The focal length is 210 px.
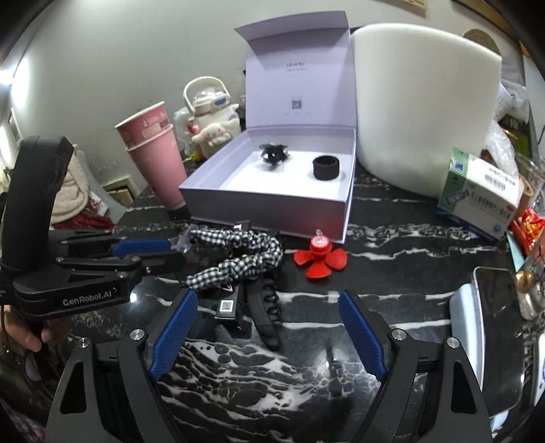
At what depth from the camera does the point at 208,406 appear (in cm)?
12.7

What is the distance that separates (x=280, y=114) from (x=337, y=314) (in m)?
0.361

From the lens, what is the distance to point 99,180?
2.898 feet

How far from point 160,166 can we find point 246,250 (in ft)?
0.665

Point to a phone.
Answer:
[491,341]

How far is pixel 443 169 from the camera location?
0.679 ft

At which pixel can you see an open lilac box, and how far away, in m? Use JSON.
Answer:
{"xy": [269, 211], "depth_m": 0.236}

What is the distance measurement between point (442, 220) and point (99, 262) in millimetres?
370

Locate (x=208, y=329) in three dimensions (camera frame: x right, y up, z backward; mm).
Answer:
(-58, -94, -183)

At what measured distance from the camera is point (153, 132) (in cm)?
24.0

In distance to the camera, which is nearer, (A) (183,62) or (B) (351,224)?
(B) (351,224)

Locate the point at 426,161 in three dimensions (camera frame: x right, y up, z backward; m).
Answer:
(0.221, 0.100, -0.220)

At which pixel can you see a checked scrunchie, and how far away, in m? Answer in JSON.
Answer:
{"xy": [238, 262], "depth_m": 0.176}

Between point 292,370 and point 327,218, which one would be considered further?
point 327,218

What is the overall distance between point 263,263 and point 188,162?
0.416 metres

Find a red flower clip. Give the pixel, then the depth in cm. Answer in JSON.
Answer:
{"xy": [320, 261], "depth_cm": 20.7}

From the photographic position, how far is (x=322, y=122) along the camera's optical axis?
13.33 inches

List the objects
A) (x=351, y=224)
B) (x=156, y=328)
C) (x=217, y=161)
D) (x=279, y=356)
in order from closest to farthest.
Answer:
(x=156, y=328), (x=279, y=356), (x=351, y=224), (x=217, y=161)

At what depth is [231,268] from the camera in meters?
0.174

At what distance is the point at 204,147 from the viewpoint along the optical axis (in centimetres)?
39.7

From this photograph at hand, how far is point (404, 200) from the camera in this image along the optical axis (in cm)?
25.4
